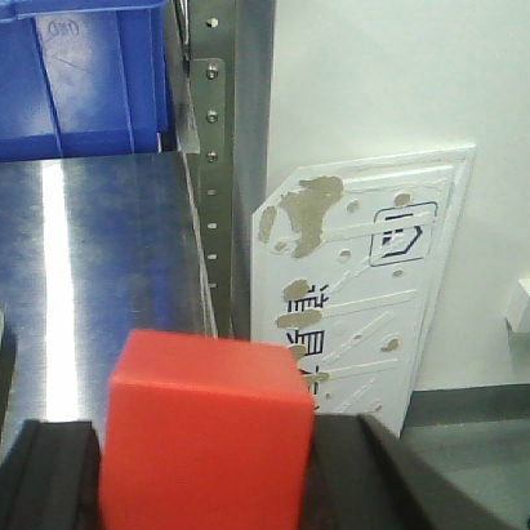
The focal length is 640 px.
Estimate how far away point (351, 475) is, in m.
0.10
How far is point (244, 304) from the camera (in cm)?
98.2
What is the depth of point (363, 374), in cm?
108.4
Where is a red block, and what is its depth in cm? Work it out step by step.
Pixel: (210, 424)
Endpoints: (104, 446), (304, 469)
Apparent size = sqrt((304 - 104)^2 + (469 - 446)^2) = 201 px
True size ≈ 3.1 cm
Depth = focal length * true size / apparent size = 640 * 3.1 / 201 = 9.9 cm
